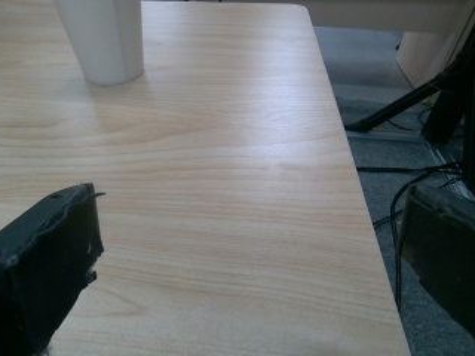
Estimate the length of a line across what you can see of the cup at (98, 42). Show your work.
Real span: about 5.6 cm
Endpoints: (70, 42), (141, 42)
Span in pixels = 141 - 70 = 71 px
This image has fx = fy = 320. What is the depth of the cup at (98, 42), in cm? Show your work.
Distance from the camera = focal length * real span / span in pixels = 320 * 5.6 / 71 = 25.2 cm
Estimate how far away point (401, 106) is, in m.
1.287
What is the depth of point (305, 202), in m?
0.174
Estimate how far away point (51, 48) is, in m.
0.344
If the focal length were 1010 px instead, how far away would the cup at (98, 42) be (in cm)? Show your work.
Distance from the camera = focal length * real span / span in pixels = 1010 * 5.6 / 71 = 79.7 cm
